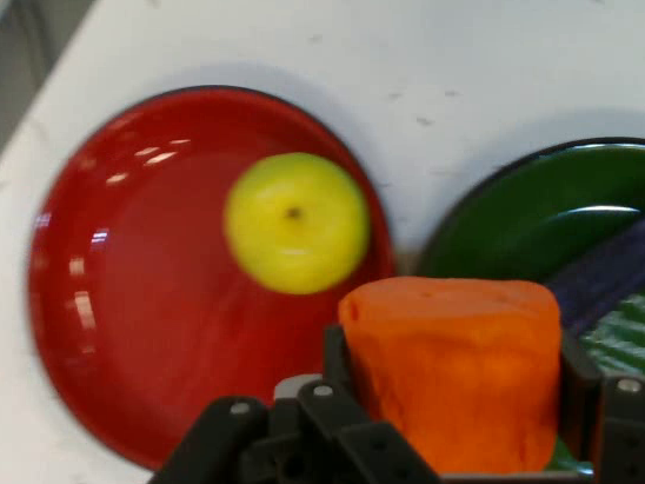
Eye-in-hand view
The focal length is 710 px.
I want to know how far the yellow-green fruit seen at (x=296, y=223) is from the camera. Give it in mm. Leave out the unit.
402
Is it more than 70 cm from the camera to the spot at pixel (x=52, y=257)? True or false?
false
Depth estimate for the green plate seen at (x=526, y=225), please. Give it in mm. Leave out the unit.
425
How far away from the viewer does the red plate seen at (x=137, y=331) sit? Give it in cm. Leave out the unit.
47.1
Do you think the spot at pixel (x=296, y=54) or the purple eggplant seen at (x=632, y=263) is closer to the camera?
purple eggplant seen at (x=632, y=263)
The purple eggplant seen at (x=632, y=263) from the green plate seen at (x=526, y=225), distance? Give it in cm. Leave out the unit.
6.8
